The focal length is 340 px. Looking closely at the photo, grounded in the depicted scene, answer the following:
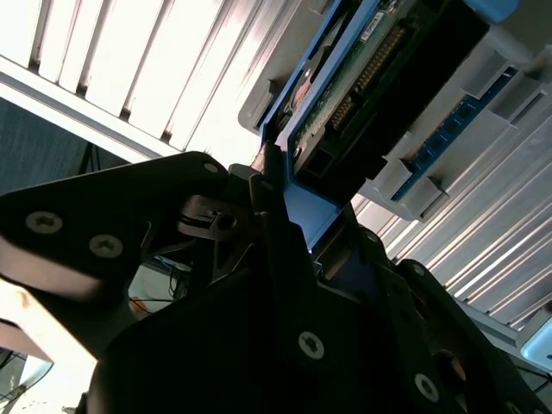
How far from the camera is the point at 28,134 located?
1152mm

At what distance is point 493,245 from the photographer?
0.374m

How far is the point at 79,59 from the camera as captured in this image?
0.279 m

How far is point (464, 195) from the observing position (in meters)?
0.340

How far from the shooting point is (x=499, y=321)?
1.434 feet

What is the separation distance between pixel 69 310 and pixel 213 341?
0.029m

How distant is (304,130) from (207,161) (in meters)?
0.050

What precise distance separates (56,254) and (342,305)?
64mm

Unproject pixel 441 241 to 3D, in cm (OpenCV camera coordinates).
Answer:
(18.1, 4.0, 37.1)

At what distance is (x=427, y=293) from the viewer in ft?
0.357

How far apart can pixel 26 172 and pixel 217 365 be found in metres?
1.490

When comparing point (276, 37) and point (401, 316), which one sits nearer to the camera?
point (401, 316)

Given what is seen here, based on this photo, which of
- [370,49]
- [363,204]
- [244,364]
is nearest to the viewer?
[244,364]

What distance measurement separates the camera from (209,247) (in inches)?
4.29

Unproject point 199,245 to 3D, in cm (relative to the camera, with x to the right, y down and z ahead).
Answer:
(-2.4, 1.3, 11.0)

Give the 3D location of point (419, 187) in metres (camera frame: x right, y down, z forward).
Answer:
(0.137, -0.017, 0.323)

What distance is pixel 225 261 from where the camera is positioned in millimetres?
105

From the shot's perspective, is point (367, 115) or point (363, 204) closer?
point (367, 115)

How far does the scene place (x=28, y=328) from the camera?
0.227 feet

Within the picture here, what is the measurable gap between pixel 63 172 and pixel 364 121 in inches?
54.42

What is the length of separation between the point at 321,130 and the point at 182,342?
8.3cm

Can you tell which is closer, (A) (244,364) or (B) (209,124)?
(A) (244,364)

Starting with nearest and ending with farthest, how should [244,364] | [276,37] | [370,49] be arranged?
[244,364]
[370,49]
[276,37]
